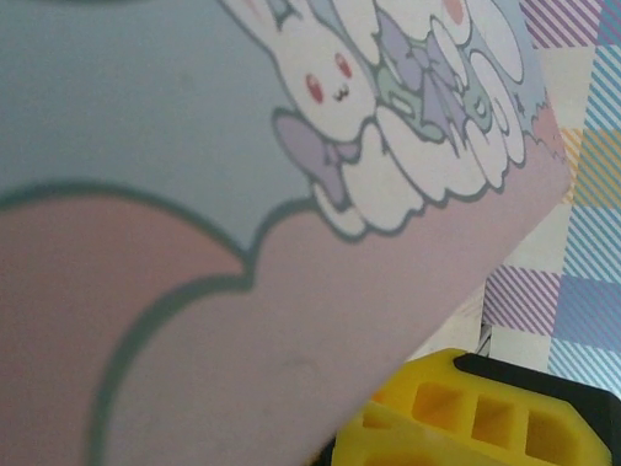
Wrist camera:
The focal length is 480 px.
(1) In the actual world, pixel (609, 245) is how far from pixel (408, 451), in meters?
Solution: That's roughly 0.594 meters.
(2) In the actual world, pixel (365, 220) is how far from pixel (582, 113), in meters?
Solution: That's roughly 0.582 meters.
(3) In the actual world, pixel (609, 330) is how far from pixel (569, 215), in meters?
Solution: That's roughly 0.148 meters.
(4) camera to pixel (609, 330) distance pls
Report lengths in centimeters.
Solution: It's roughly 58.1 centimeters from the lens.
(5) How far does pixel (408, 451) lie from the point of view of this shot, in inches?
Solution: It's 2.7 inches away.
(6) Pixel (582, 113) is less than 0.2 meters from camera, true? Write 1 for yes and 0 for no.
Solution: 0
